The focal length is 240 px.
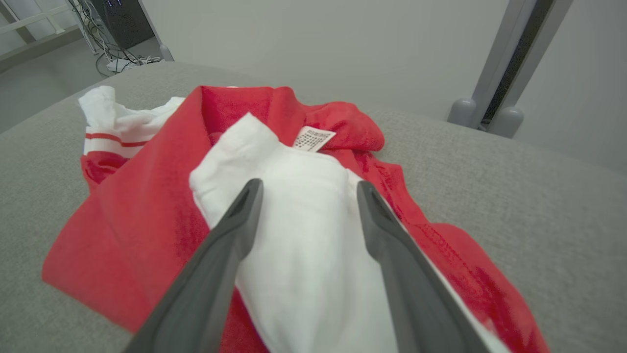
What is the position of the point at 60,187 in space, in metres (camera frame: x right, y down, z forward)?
(-0.216, 0.011, 0.197)

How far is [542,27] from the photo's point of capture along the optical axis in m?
0.332

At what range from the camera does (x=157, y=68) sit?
400mm

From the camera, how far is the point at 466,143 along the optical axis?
0.211 m

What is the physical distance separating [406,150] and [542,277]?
119 mm

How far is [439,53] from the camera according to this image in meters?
0.423

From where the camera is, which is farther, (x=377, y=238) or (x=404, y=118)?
(x=404, y=118)

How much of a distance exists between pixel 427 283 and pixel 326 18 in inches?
21.64

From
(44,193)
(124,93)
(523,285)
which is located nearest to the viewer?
(523,285)

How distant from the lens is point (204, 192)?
0.336 feet

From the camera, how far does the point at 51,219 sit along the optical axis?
6.79 inches

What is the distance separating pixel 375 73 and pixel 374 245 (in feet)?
1.648

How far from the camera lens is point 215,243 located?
73mm

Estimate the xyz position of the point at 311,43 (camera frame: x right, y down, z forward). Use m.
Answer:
(0.001, -0.296, 0.543)

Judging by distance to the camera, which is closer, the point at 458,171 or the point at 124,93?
the point at 458,171

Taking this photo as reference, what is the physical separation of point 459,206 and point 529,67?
38.6 cm

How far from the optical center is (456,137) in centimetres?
21.9

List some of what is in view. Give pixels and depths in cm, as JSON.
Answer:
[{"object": "plain pale wall", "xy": [318, 44], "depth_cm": 53.5}, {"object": "grey upright post", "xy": [506, 54], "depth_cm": 37.7}]
